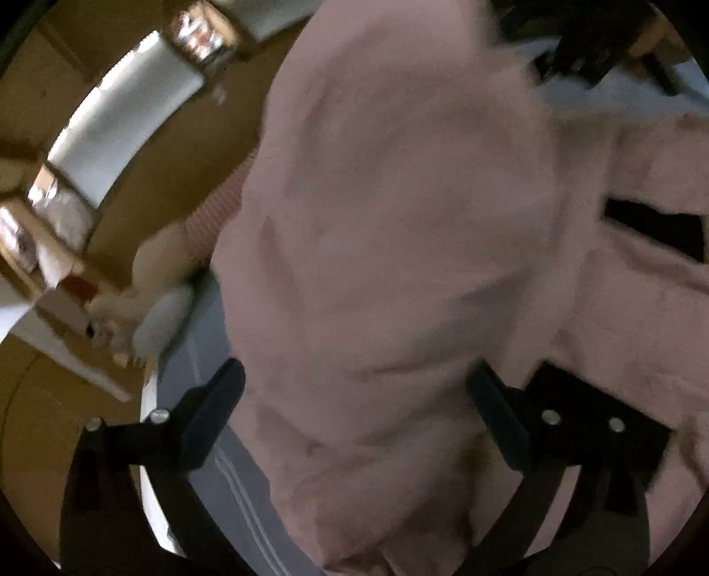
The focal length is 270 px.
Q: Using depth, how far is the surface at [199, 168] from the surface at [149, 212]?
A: 26.2 cm.
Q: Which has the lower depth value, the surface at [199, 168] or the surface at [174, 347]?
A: The surface at [174, 347].
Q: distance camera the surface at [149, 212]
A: 80.0 cm.
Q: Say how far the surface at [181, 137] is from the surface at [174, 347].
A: 76.9 cm.
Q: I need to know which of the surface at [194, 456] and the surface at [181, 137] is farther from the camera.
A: The surface at [181, 137].
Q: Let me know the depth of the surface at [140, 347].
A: 57.4 cm.
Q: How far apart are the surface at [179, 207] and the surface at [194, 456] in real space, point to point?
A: 107.4 cm.
